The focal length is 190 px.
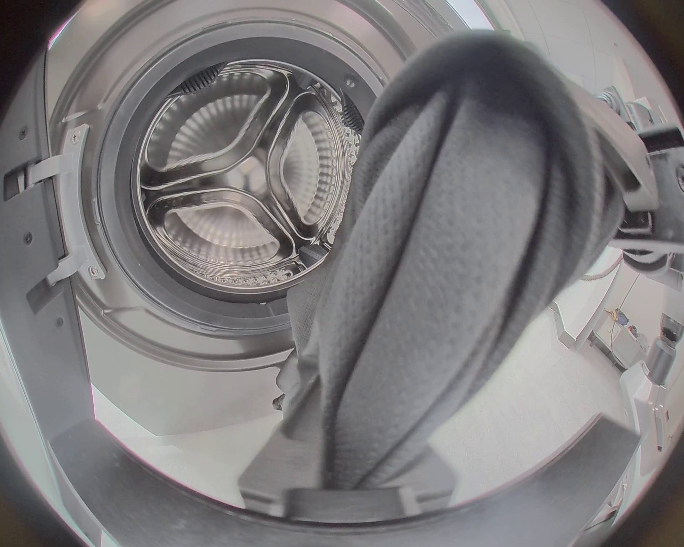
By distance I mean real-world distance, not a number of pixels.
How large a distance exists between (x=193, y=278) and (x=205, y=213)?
0.233 metres

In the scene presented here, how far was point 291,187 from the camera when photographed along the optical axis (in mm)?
424

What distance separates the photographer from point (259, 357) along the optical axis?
23.3cm

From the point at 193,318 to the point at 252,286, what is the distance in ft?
0.377

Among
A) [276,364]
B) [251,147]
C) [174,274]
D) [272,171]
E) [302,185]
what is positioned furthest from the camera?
[302,185]

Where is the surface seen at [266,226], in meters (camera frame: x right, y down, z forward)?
(-0.189, -0.118, 0.439)

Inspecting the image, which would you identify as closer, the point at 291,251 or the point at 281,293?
the point at 281,293

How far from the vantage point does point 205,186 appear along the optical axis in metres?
0.313

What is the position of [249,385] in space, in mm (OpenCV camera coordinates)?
(-145, 176, 245)

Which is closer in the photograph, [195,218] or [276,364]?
[276,364]

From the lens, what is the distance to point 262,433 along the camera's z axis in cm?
31.1

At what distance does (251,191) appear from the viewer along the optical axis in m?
0.368

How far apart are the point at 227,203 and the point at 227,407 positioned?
41.0 centimetres

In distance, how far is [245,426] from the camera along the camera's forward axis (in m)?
0.312

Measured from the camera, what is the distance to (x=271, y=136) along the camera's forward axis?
1.067ft

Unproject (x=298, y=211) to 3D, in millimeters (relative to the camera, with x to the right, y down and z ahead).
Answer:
(-116, -165, 474)

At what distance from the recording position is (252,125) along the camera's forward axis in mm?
296

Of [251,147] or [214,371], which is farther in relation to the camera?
[251,147]

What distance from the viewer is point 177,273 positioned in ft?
0.580

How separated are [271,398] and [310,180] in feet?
1.670

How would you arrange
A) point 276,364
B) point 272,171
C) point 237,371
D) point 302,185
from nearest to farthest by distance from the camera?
1. point 237,371
2. point 276,364
3. point 272,171
4. point 302,185

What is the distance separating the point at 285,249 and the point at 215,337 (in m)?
0.352

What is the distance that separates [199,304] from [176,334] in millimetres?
44
